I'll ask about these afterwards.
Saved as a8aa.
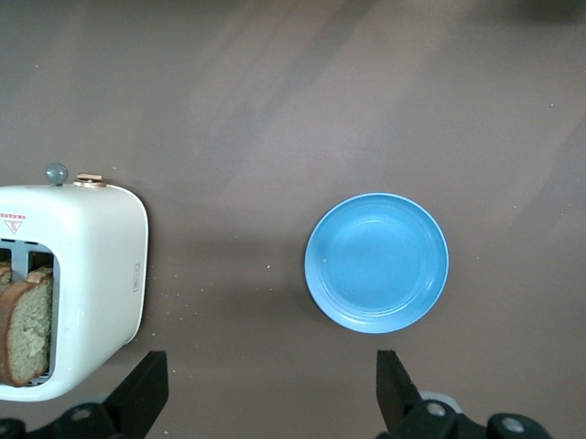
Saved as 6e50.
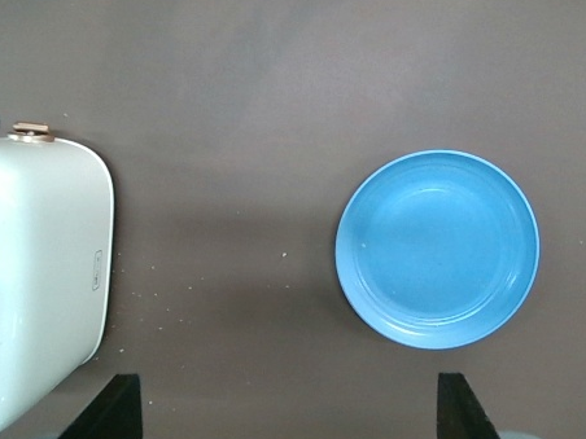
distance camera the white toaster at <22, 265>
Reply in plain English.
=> About 35.5 cm from the camera.
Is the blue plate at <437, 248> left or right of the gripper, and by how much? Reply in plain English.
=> It's 12.5 cm right.
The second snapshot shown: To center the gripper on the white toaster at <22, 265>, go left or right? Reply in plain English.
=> Left, no doubt.
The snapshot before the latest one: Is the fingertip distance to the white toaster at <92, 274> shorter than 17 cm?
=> No.
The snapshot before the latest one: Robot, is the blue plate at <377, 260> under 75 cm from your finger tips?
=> Yes.
